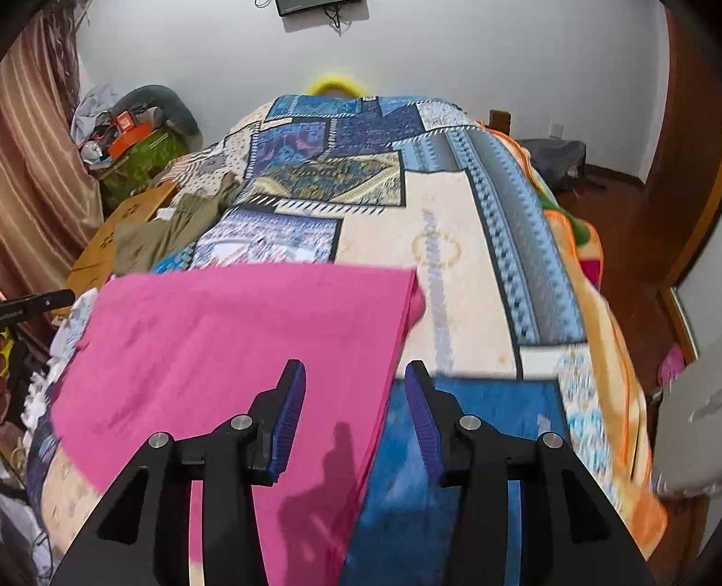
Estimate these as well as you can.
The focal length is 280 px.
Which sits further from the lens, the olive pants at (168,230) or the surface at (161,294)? The olive pants at (168,230), it's more distant.
